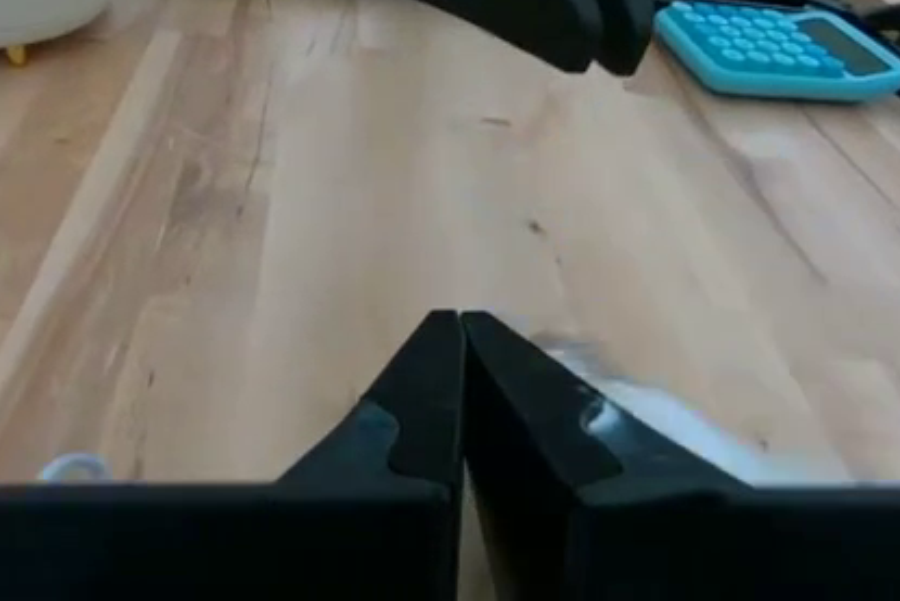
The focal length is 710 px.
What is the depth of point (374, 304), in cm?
29.2
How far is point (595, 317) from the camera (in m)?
0.302
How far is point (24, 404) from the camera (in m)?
0.237
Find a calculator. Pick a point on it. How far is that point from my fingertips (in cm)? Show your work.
Where the fingertips would meet: at (466, 335), depth: about 10.9 cm
Calculator: at (760, 50), depth: about 49.1 cm
Forward = object depth - fingertip depth = 49.1 - 10.9 = 38.2 cm
Right of the fingertips: about 24.3 cm
Down from the fingertips: about -13.3 cm
Straight-line distance = sqrt(forward^2 + right^2 + down^2) = sqrt(38.2^2 + 24.3^2 + (-13.3)^2) = 47.2 cm
